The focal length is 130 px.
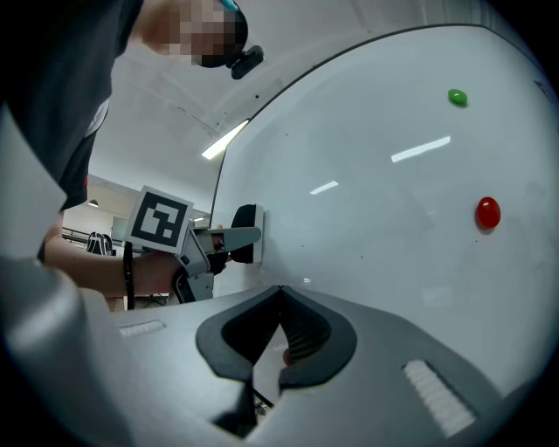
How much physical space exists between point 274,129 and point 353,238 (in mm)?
331

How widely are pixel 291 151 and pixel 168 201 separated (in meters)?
0.23

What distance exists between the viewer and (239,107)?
6.384 feet

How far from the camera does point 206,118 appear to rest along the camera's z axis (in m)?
2.03

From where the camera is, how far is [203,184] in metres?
3.39

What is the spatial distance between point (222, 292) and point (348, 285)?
1.145 feet

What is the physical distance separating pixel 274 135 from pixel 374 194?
0.929 ft

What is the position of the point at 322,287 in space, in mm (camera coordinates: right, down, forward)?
(53, 86, 152)

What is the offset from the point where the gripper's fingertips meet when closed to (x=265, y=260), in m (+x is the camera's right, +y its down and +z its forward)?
(-0.022, 0.022, 0.128)

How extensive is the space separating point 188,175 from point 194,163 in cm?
37.0

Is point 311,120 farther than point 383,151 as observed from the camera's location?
Yes

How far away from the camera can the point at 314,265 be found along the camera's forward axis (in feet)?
0.55

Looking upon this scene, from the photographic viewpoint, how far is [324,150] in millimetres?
193

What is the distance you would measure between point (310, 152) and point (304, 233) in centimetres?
14.1

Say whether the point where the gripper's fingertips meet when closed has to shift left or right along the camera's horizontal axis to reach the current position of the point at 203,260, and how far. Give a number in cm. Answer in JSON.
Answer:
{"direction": "left", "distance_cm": 8.3}

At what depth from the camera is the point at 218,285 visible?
1.174 feet

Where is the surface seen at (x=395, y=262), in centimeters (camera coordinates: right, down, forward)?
(11.6, 4.3, 10.5)

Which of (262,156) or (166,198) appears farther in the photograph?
(262,156)

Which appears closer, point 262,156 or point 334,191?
point 334,191

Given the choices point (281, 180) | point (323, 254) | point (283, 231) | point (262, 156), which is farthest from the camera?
point (262, 156)

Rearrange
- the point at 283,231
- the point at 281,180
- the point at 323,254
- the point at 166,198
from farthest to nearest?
the point at 281,180
the point at 283,231
the point at 323,254
the point at 166,198

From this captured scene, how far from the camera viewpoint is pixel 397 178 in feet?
0.38

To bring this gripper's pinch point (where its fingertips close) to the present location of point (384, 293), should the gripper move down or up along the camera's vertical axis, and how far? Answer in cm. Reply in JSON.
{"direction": "down", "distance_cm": 2.3}

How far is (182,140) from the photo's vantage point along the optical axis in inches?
95.37

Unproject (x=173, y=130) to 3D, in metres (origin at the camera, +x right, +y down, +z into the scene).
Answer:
(-2.402, -1.990, 2.111)

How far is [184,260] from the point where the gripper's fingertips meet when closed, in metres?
0.10

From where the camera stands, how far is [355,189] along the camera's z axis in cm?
15.1
